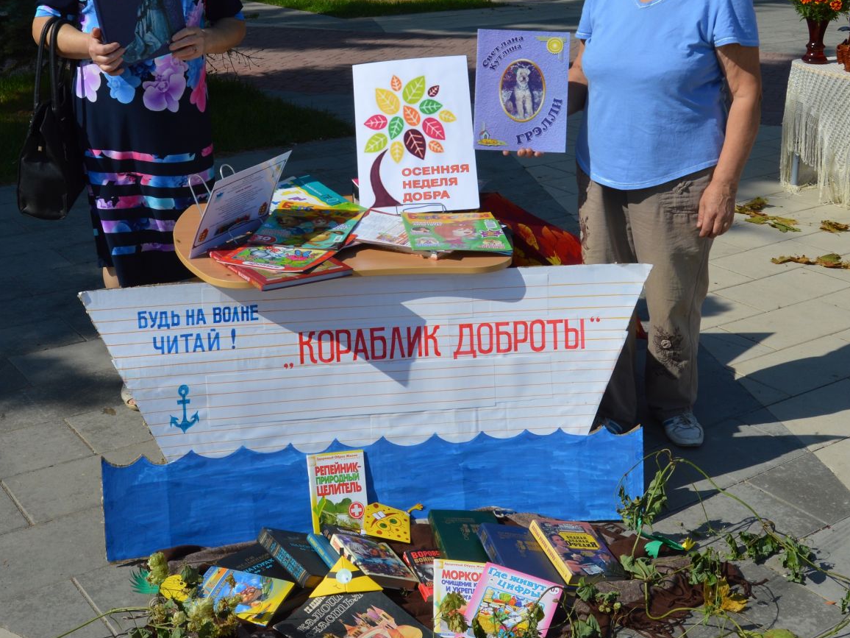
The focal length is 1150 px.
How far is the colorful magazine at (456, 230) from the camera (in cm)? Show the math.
Opposite edges: (405, 229), (506, 233)
True span ≈ 30.4 cm
Span in the image = √((506 − 405)² + (233 − 229)²) = 101 px
Depth = focal length × true span ÷ span in the image = 1150 × 30.4 ÷ 101 = 346.1 cm
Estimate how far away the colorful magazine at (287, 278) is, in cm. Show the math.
Opposite edges: (236, 274), (352, 269)
True span ≈ 32.2 cm
Span in the image = √((352 − 236)² + (274 − 269)²) = 116 px
Depth = focal length × true span ÷ span in the image = 1150 × 32.2 ÷ 116 = 319.2 cm
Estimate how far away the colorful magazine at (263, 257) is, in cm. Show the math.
Opposite edges: (208, 252), (329, 258)
True span ≈ 34.4 cm
Span in the image = √((329 − 208)² + (258 − 252)²) = 121 px
Depth = focal length × true span ÷ span in the image = 1150 × 34.4 ÷ 121 = 326.9 cm
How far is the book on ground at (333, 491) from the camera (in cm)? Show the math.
Opposite edges: (345, 450), (345, 529)
True span ≈ 23.5 cm
Span in the image = 529 − 450 = 79 px
Depth = focal length × true span ÷ span in the image = 1150 × 23.5 ÷ 79 = 342.1 cm
